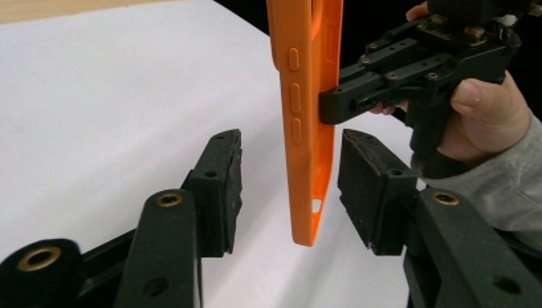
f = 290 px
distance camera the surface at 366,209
8.5 centimeters
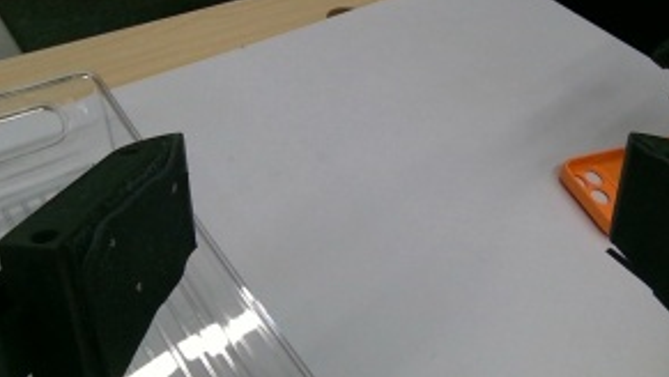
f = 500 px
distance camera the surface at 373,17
50.7 centimeters
